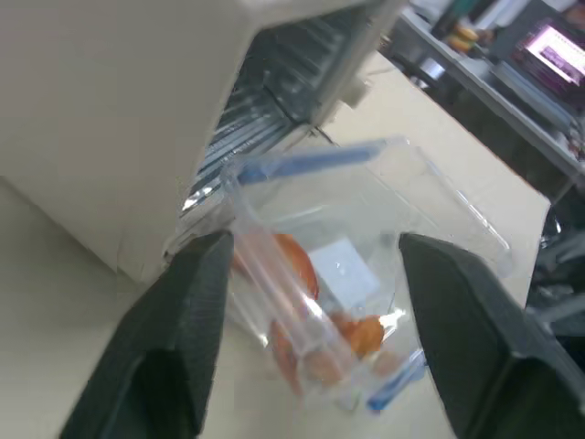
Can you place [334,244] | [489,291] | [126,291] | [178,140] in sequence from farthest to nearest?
[334,244]
[126,291]
[178,140]
[489,291]

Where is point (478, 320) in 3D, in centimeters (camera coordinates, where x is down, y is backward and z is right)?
(1.8, -6.4, 3.3)

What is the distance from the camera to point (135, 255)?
195 mm

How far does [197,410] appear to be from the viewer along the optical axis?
0.07 metres

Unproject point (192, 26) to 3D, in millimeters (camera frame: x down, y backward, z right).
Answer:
(-60, -110, -31)

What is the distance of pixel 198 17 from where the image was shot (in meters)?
0.11

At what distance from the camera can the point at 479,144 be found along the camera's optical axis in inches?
25.24

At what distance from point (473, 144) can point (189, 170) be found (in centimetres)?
61.6

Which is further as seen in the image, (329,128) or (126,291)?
(329,128)

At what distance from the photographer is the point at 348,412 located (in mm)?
229

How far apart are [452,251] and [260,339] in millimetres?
176

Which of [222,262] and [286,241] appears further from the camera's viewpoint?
[286,241]

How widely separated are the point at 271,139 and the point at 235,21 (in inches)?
9.04

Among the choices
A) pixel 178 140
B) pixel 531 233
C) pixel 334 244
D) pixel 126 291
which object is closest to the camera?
pixel 178 140

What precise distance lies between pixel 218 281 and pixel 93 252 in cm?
16.3

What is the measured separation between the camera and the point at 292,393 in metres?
0.22

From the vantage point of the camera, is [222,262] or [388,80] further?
[388,80]

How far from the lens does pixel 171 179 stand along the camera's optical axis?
0.15m

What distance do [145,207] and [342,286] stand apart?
17.3cm

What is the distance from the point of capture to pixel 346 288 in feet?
0.95

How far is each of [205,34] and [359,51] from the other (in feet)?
0.89

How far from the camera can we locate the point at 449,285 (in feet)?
0.24

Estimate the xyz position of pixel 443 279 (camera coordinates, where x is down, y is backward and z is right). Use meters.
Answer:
(0.013, -0.077, 0.032)
